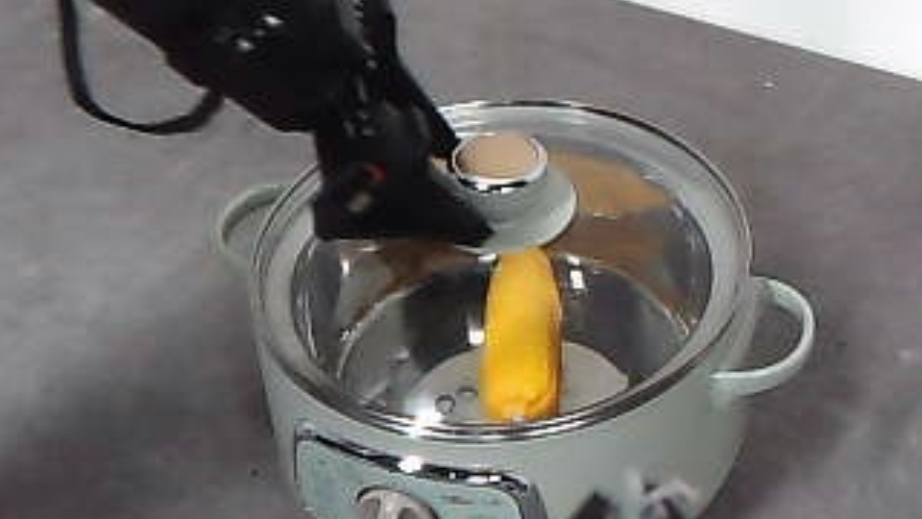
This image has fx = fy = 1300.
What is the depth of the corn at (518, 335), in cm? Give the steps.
Real size: about 3.9 cm
Endpoints: (485, 335), (563, 335)
Size in pixels = 563 - 485 = 78 px
Distance from the camera = focal length * real size / size in pixels = 1300 * 3.9 / 78 = 65.0 cm
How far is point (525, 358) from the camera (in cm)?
63.1
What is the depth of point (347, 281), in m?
0.67
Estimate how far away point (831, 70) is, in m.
0.97
